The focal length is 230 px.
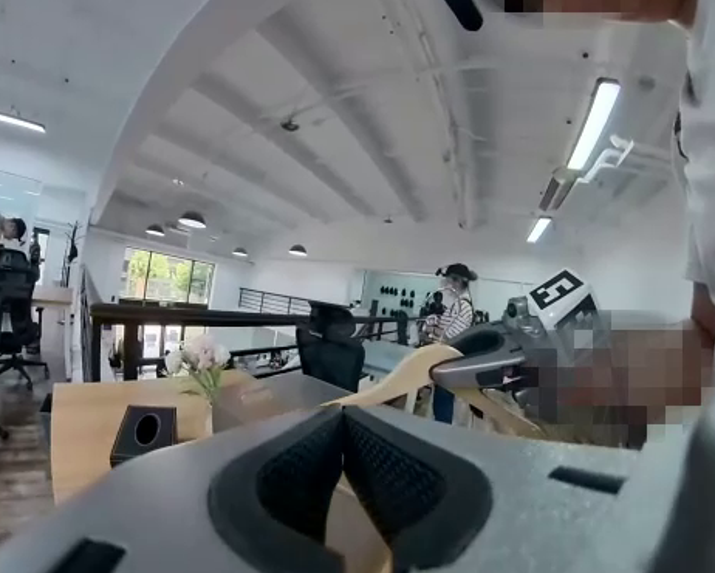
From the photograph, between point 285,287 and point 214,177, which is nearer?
point 214,177

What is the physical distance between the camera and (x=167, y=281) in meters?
5.62

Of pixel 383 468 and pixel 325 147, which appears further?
pixel 325 147

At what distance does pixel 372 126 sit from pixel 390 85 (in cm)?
79.5

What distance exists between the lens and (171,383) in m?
0.70

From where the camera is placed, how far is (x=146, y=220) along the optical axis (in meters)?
4.83

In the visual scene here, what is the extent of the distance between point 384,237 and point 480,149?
3263 millimetres

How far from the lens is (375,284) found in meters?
5.93

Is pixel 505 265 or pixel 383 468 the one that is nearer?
pixel 383 468

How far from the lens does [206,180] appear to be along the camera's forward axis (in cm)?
448.4

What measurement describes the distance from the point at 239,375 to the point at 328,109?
323.6 cm

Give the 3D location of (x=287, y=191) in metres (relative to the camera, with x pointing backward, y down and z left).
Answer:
(-5.256, -2.317, 1.663)

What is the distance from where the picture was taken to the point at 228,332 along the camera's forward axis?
6889mm

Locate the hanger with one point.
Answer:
(396,375)

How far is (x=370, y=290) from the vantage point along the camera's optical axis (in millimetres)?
5941

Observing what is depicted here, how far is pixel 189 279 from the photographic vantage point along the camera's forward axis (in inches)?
239.77

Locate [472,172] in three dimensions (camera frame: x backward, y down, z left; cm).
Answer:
(-338.9, -181.2, -185.8)

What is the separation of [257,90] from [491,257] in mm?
5482
